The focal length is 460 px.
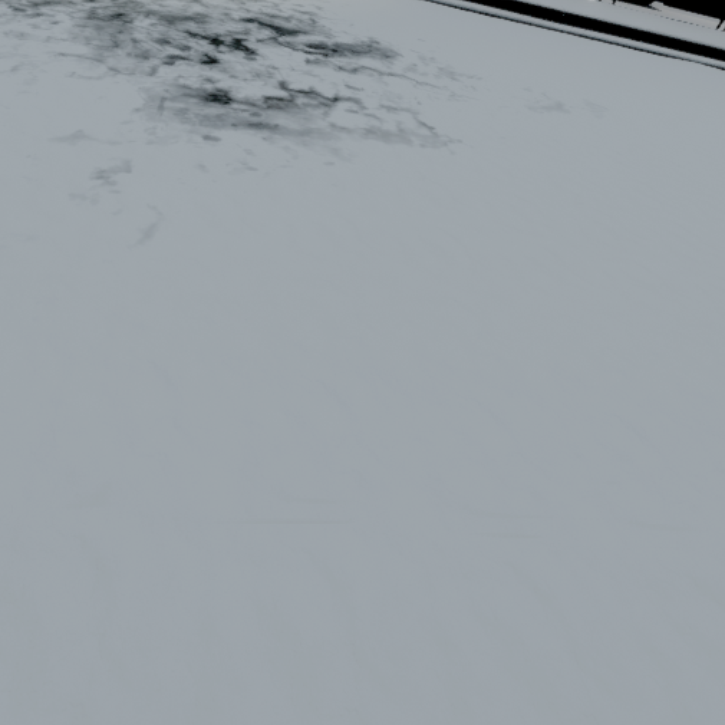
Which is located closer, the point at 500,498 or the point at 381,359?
the point at 500,498

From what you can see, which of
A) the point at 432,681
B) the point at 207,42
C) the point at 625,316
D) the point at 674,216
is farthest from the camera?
the point at 207,42

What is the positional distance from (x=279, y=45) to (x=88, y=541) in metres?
4.94

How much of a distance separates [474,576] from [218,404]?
103 cm

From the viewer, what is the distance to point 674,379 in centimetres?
223

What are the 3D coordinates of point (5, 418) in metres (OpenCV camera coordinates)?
(-1.16, 0.17, 1.51)

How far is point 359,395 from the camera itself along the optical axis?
1.83m

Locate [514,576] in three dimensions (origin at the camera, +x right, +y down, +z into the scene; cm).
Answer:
(48, 66, 149)

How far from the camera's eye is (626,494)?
177cm

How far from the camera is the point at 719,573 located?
162 centimetres

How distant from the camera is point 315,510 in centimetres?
151

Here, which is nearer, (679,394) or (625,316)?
(679,394)

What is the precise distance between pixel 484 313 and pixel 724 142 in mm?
5112

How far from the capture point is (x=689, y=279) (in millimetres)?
2918

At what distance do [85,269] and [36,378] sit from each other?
60cm

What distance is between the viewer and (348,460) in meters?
1.63

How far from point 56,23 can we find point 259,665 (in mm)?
5113

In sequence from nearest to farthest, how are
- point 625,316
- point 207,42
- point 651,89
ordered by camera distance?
point 625,316 < point 207,42 < point 651,89

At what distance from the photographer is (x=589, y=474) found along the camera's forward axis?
1.79 m

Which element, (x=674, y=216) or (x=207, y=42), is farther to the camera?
(x=207, y=42)

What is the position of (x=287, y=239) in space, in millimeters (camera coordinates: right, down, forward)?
(-398, -667, 2409)

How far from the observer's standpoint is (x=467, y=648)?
1338 millimetres

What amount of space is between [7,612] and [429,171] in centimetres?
319
